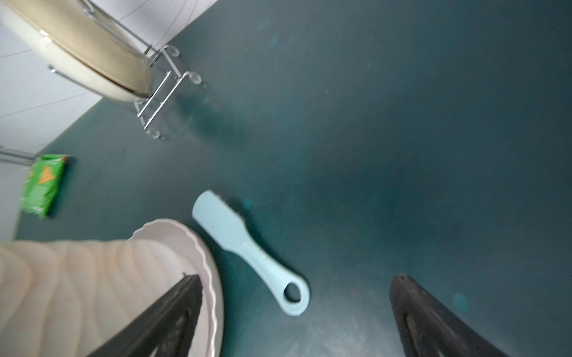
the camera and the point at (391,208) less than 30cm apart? Yes
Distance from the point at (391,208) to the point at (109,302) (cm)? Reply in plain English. I'd say 23.9cm.
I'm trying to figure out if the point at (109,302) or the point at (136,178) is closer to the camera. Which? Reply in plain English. The point at (109,302) is closer.
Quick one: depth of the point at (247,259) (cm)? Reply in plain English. Depth: 21.6cm.
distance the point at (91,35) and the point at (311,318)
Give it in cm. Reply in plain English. Roughly 36.5cm in a straight line.
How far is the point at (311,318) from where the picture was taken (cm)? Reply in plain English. 18.5cm, roughly.
